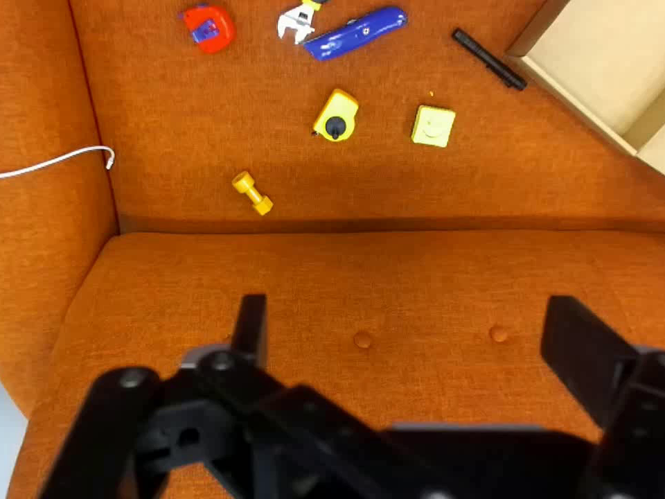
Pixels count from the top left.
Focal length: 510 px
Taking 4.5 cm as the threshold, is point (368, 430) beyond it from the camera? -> Yes.
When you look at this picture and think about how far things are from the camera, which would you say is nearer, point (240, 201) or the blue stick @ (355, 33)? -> The blue stick @ (355, 33).
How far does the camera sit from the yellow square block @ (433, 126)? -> Around 73.6 cm.
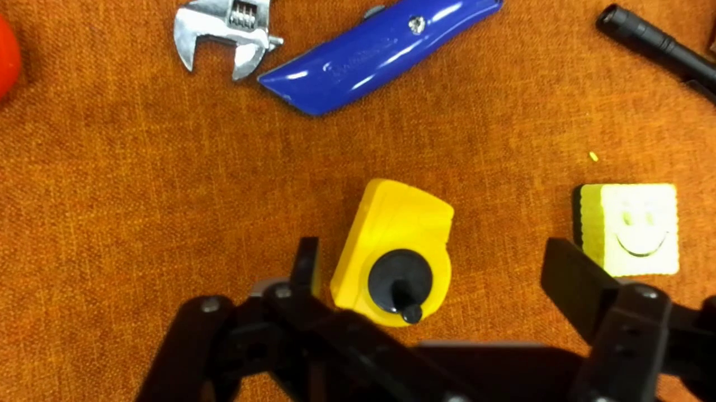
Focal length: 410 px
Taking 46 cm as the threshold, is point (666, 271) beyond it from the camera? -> No.
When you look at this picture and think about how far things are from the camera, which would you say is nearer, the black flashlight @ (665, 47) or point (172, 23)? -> Point (172, 23).
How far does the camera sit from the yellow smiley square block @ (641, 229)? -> Around 22.1 cm.
